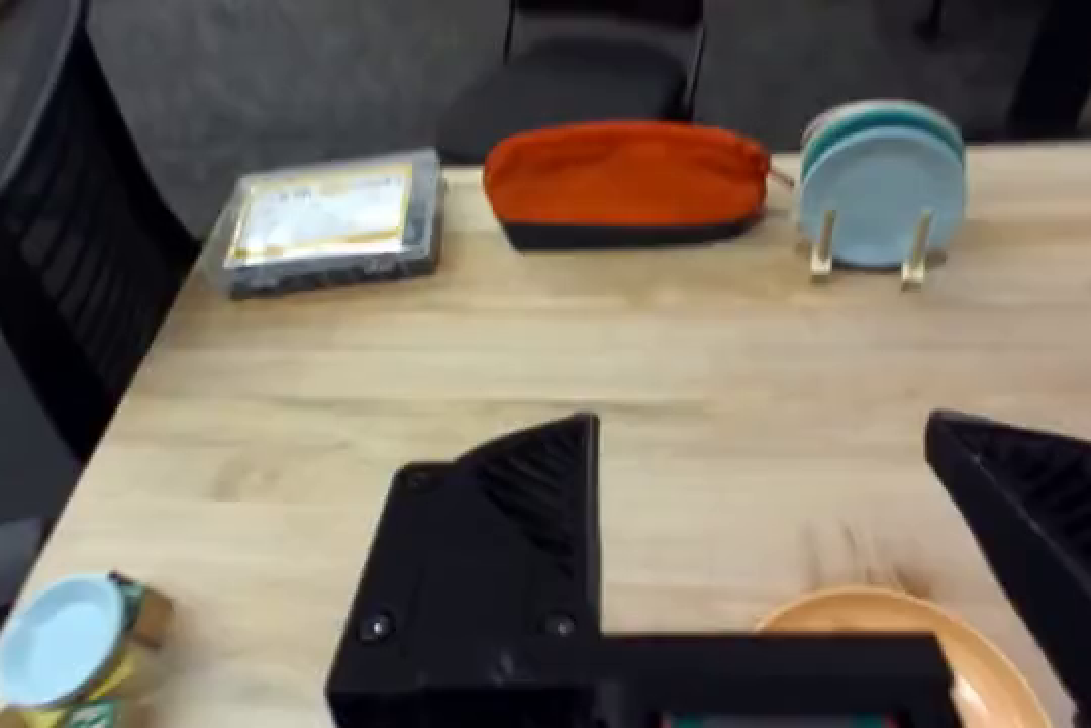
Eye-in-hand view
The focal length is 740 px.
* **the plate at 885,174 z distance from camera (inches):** 20
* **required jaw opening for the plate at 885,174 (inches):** 4
